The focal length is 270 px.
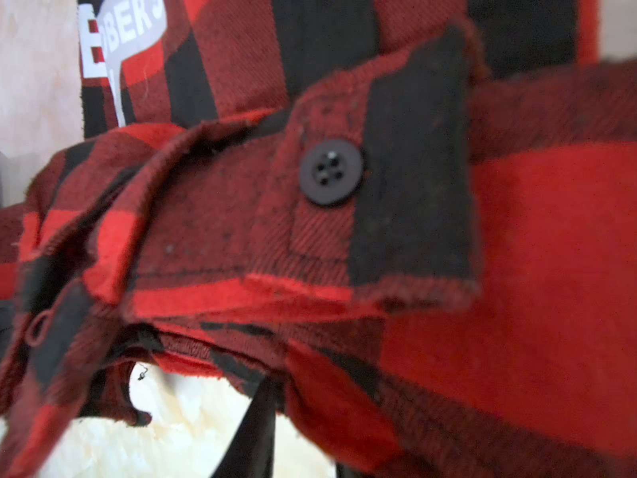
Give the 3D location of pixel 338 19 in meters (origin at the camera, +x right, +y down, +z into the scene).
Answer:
(0.005, -0.056, 0.073)

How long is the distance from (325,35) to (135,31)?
0.363 feet

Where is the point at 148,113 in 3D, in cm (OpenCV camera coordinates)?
(-8.3, -5.7, 12.6)

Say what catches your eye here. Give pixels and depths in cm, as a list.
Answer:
- black button (332, 171): 5.1 cm

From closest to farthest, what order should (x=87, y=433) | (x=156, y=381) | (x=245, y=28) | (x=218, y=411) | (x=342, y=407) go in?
(x=342, y=407), (x=245, y=28), (x=218, y=411), (x=156, y=381), (x=87, y=433)

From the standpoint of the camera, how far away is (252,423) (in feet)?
0.23

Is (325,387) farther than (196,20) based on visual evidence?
No

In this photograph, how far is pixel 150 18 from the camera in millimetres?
116

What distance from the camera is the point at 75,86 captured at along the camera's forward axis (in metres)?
0.20

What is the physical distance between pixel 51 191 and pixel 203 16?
0.09 m

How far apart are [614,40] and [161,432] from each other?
263 millimetres

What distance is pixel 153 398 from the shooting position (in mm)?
173

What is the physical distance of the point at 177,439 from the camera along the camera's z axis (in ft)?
0.53

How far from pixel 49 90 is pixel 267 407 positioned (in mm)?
312

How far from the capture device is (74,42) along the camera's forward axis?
0.19 metres

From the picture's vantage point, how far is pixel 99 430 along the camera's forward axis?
0.694ft

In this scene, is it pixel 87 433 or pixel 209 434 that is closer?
pixel 209 434

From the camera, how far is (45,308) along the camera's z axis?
3.53 inches
